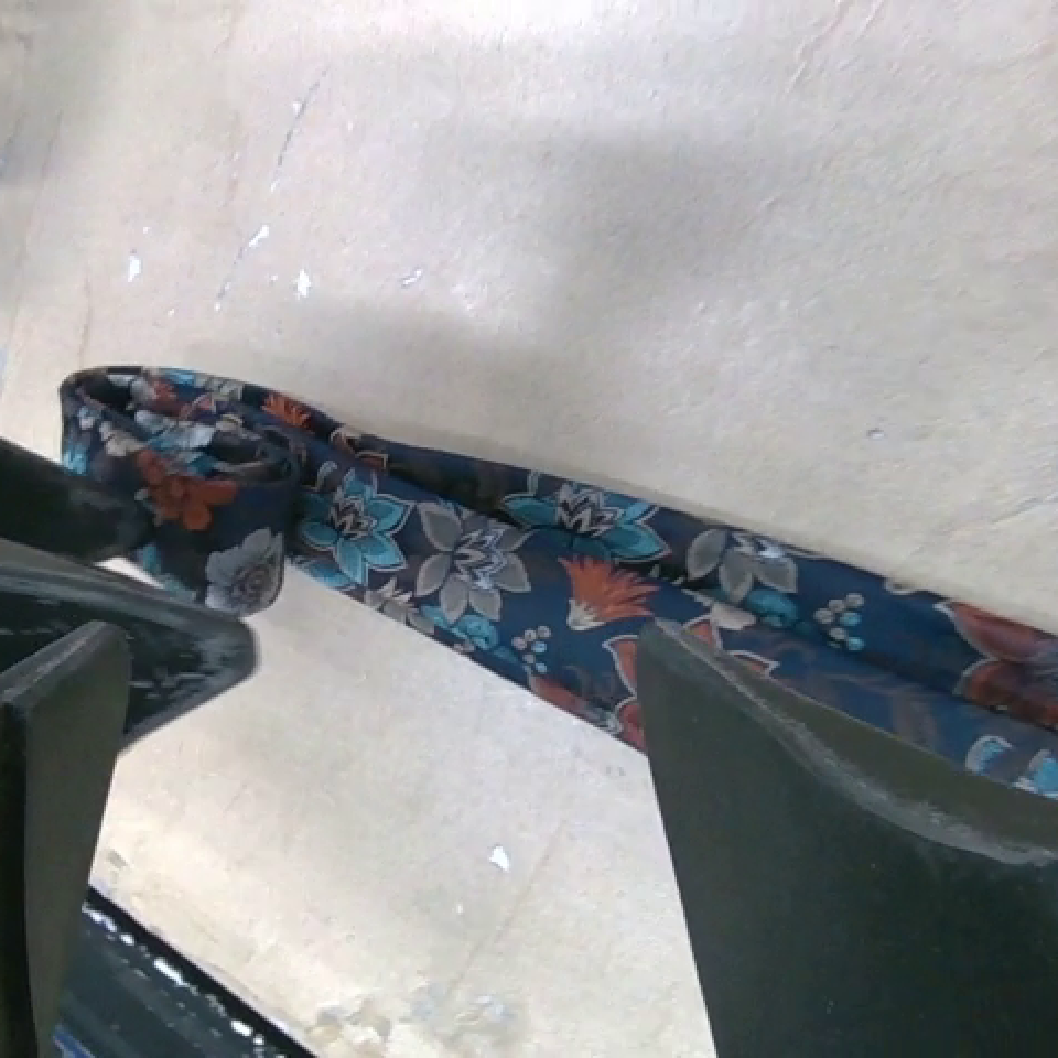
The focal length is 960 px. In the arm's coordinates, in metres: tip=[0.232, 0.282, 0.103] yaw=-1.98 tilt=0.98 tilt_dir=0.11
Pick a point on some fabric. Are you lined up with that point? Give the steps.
Fabric: at (525, 563)
Going straight down, the gripper lands at: (592, 588)
Gap right in the picture ≈ -0.015 m
Gap up in the picture ≈ 0.004 m
Picture right, in the arm's axes = (cos(yaw), sin(yaw)) = (cos(-1.98), sin(-1.98)) = (-0.398, -0.917)
Picture up, in the arm's axes = (-sin(yaw), cos(yaw)) = (0.917, -0.398)
Move = gap right * picture right + gap up * picture up = -0.015 * (-0.398, -0.917) + 0.004 * (0.917, -0.398) = (0.010, 0.012) m
Target = tip + move = (0.232, 0.282) + (0.010, 0.012) = (0.242, 0.294) m
Length of the move = sqrt(0.010^2 + 0.012^2) = 0.016 m
Lined up (within 0.02 m)? 0.016 < 0.02, so yes
